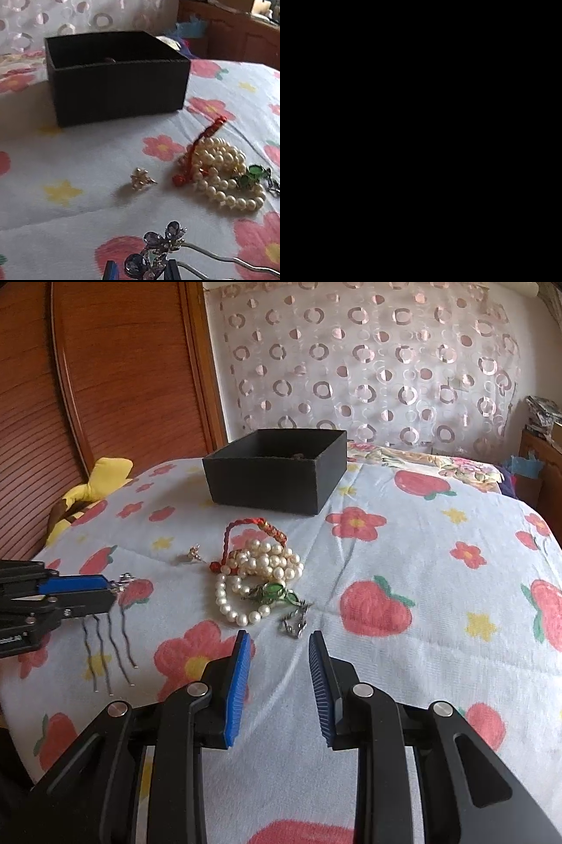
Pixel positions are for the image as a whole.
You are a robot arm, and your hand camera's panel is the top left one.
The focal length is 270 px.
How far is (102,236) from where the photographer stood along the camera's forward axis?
0.504 feet

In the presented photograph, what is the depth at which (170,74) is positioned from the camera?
0.251 m

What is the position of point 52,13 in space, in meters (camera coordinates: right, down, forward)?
(-0.631, -0.971, 1.805)

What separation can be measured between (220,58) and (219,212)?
1.877 metres

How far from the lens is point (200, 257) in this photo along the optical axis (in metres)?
0.145

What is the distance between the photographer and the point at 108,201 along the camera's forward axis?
0.578ft

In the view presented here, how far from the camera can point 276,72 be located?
472mm

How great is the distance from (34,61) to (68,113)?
3.552ft

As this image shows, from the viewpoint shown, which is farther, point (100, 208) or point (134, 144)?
point (134, 144)

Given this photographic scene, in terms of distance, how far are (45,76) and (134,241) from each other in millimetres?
271

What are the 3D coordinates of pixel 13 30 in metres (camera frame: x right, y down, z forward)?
(-0.906, -0.856, 1.739)

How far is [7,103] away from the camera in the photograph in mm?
283

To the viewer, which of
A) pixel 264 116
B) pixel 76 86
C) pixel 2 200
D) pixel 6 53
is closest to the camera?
pixel 2 200

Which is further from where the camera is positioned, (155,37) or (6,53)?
(6,53)

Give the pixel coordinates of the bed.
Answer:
[10, 174]

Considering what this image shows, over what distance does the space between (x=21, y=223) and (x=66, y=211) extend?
31 millimetres

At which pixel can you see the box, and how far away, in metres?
[116, 86], 0.239 metres

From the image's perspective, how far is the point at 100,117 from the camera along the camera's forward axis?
251 millimetres

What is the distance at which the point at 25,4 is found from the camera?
1.671 m
